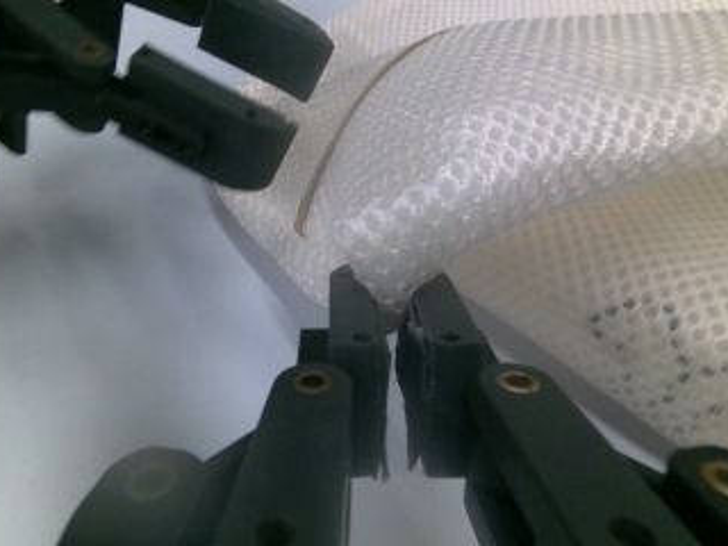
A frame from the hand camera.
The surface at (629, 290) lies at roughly 12.7 centimetres from the camera.
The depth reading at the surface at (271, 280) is 19.0 centimetres.
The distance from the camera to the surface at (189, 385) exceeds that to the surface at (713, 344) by 4.5 centimetres.
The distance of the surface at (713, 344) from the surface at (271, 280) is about 13.9 centimetres.
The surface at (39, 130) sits 26.4 centimetres from the camera.
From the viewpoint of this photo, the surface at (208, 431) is 16.0 centimetres away.
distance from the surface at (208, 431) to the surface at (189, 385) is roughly 1.9 centimetres
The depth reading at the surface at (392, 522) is 14.0 centimetres.
